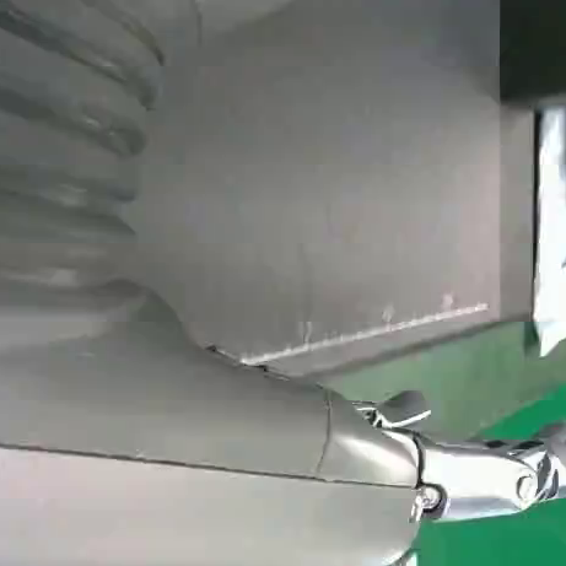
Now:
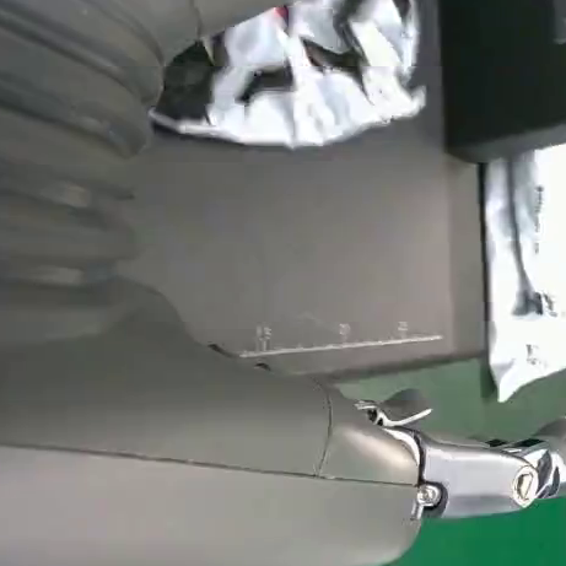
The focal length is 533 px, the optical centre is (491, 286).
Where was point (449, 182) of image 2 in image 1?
[502, 135]
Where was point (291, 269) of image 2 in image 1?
[332, 258]
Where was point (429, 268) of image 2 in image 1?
[476, 234]
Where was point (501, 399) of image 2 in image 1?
[542, 353]
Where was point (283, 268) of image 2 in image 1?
[323, 258]
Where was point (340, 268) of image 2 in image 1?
[383, 249]
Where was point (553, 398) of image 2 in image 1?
out of view
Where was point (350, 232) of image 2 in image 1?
[394, 208]
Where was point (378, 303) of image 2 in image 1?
[422, 280]
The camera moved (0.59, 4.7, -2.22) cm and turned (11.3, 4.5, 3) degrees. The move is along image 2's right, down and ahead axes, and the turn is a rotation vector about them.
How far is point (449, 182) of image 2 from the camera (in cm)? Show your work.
In image 1: (502, 135)
Lens distortion: small
Corrected for the turn = (502, 135) rotated by (-11.3, -4.5, -3) degrees = (455, 244)
Parallax in y = 244 - 182 = 62 px
Pixels from centre = 244 - 286 = -42 px
Depth = (focal length * move down - pixels from centre * move ahead) / parallax = (533 * 4.7 - (-42) * (-2.22)) / 62 = (2505.1 - 93.24) / 62 = 2411.86 / 62 = 38.9 cm
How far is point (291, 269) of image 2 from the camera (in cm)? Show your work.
In image 1: (332, 258)
Lens distortion: small
Corrected for the turn = (332, 258) rotated by (-11.3, -4.5, -3) degrees = (285, 374)
Parallax in y = 374 - 269 = 105 px
Pixels from centre = 374 - 286 = 88 px
Depth = (focal length * move down - pixels from centre * move ahead) / parallax = (533 * 4.7 - 88 * (-2.22)) / 105 = (2505.1 - (-195.36)) / 105 = 2700.46 / 105 = 25.7 cm
